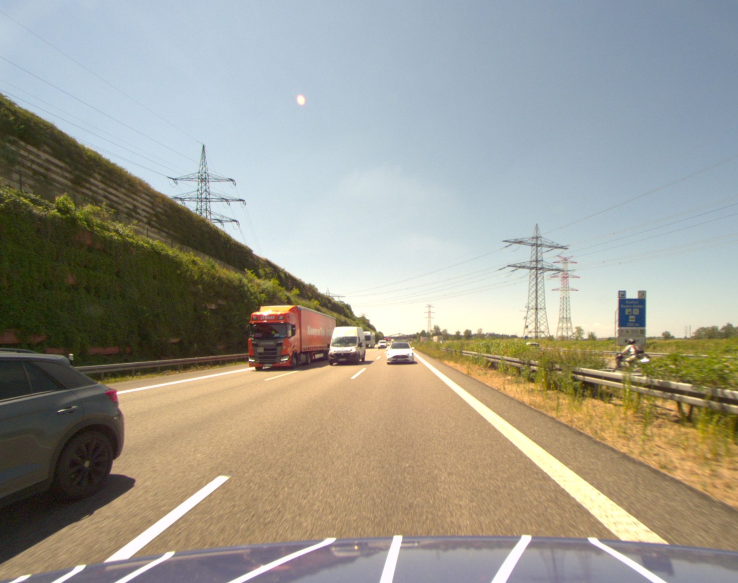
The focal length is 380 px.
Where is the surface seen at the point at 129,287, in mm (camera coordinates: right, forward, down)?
(-14802, 25362, -8)

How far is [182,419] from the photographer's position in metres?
8.64

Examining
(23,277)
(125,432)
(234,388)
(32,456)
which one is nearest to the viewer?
(32,456)

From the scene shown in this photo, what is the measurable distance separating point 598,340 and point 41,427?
59141mm

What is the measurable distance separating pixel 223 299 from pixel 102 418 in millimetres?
35960

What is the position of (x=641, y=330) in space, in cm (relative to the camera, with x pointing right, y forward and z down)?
(2990, 3901, 427)

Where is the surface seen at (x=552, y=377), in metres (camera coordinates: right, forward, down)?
(5.26, 10.20, 2.44)

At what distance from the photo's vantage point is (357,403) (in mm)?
9847

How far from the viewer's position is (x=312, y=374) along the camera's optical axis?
1963 cm

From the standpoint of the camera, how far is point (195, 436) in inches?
272

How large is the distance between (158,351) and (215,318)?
31.6 feet

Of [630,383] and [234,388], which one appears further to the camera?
[234,388]

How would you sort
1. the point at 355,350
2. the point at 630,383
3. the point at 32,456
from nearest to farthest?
1. the point at 32,456
2. the point at 630,383
3. the point at 355,350

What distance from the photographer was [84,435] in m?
3.88

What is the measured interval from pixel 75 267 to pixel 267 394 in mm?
15800

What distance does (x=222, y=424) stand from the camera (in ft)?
25.9

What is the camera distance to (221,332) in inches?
1406

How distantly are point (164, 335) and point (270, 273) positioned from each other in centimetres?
4588

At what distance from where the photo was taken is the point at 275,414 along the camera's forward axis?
882 centimetres

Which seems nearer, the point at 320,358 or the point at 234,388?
the point at 234,388

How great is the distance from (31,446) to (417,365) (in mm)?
21279

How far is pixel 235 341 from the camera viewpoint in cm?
3689

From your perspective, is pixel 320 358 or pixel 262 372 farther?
pixel 320 358
